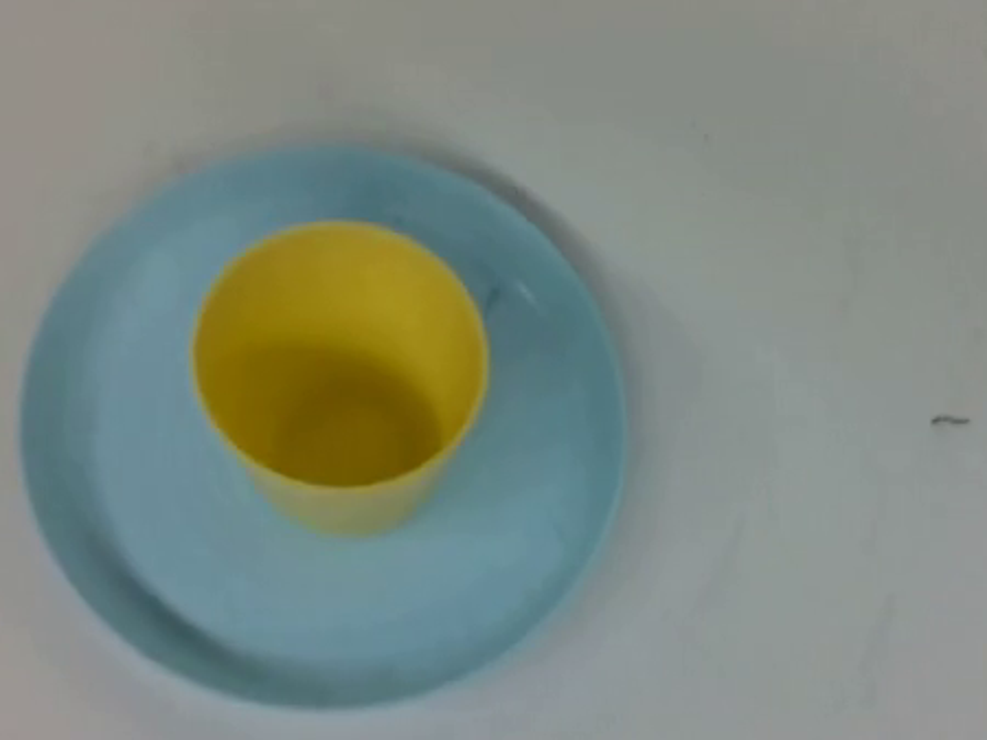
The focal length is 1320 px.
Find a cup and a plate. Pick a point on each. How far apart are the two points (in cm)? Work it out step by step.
Cup: at (338, 356), depth ≈ 43.6 cm
Plate: at (251, 604), depth ≈ 42.3 cm
Offset across the image ≈ 8.5 cm
Depth offset = 43.6 − 42.3 = 1.3 cm
Total distance = √(offset across the image² + depth offset²) = √(8.5² + 1.3²) = 8.6 cm
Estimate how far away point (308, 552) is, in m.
0.429
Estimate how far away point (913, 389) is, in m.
0.470
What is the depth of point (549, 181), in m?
0.475
